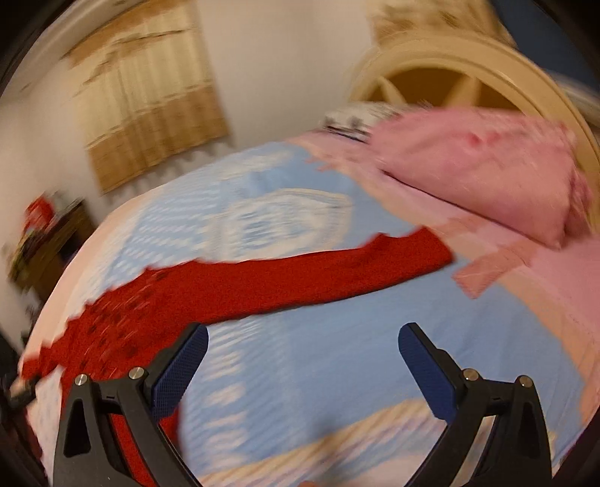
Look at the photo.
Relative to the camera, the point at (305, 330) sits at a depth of 0.255 meters.
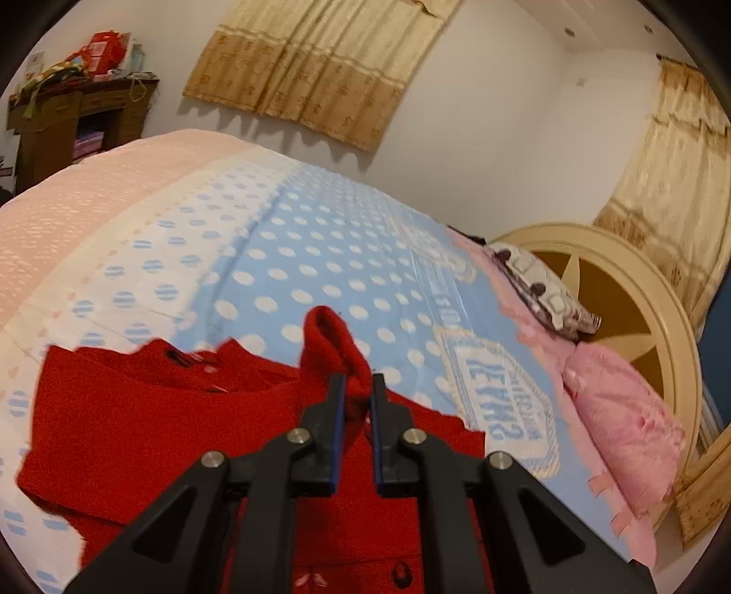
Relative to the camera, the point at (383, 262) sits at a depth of 0.607 meters.
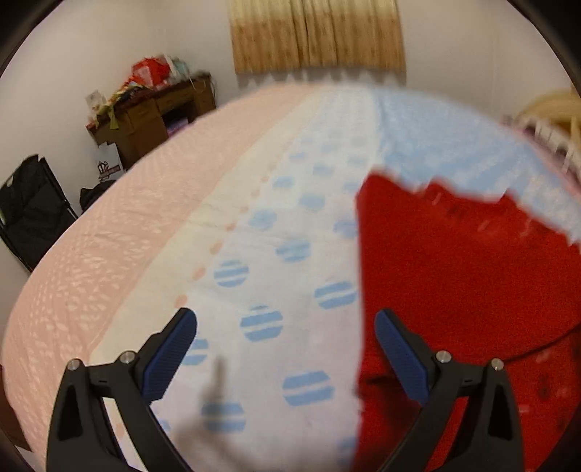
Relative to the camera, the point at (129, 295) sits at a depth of 0.174 meters.
